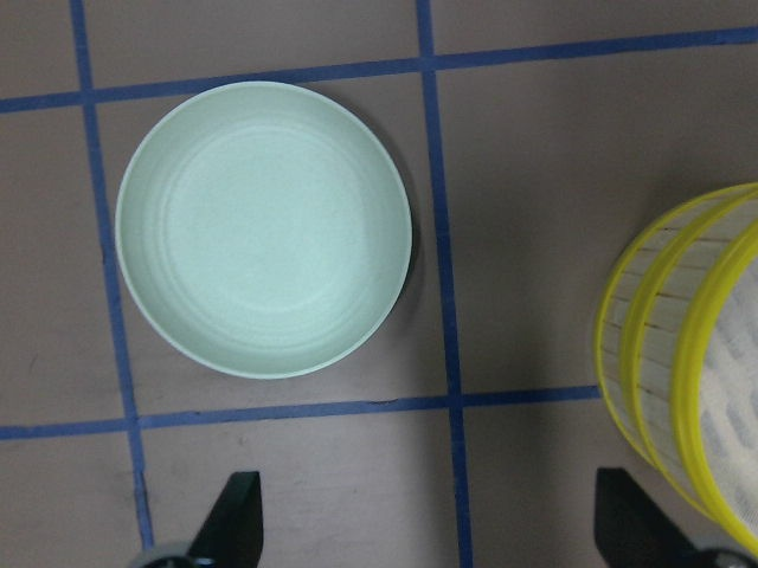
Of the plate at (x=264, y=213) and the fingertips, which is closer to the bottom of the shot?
The fingertips are nearer the bottom of the shot than the plate at (x=264, y=213).
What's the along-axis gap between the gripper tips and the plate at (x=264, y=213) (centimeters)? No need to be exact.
Approximately 24 cm.
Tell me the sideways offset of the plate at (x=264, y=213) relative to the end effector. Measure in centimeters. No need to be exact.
Best guess: 10 cm left.
